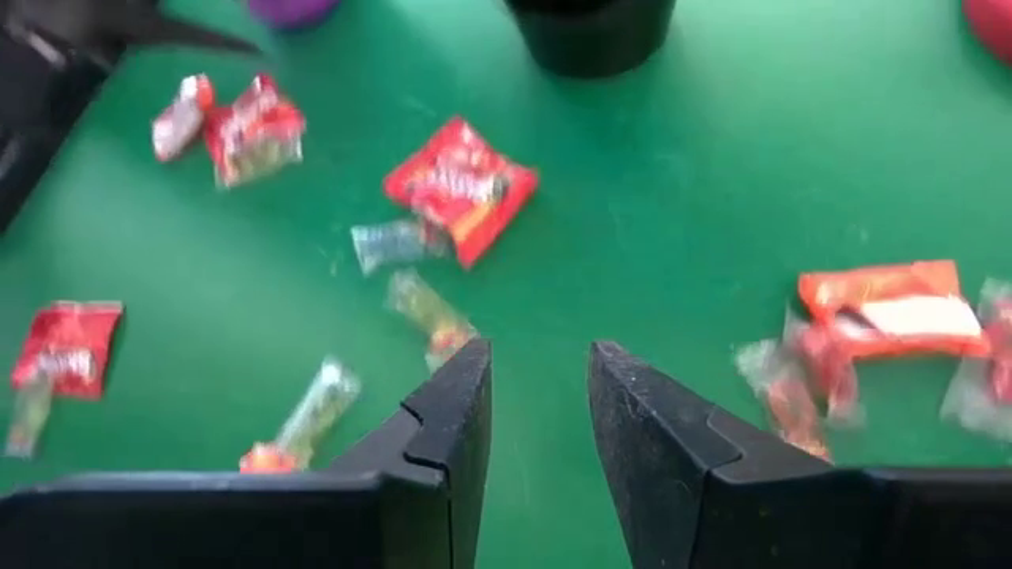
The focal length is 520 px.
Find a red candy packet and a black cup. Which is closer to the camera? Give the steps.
Red candy packet: at (459, 182), depth ≈ 36.3 cm
Black cup: at (592, 38), depth ≈ 32.6 cm
Comparison: 32.6 < 36.3
Closer to the camera: black cup
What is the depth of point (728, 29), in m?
0.366
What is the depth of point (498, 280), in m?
0.350
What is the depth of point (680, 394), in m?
0.078
